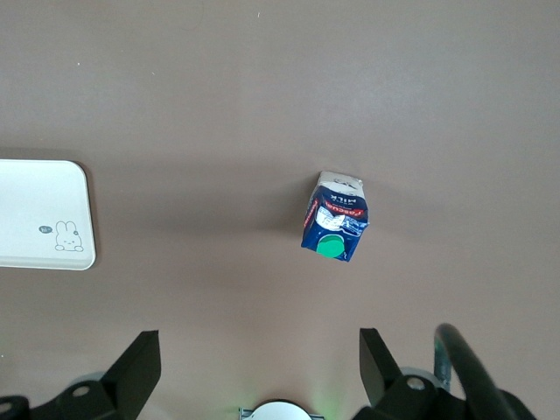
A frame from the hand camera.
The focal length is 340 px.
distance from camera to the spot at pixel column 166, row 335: 28.0 inches
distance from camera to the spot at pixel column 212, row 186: 24.6 inches
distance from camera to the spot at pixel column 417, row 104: 22.1 inches
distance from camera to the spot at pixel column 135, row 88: 23.3 inches
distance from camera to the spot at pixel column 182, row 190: 24.8 inches
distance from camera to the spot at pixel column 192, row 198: 24.9 inches
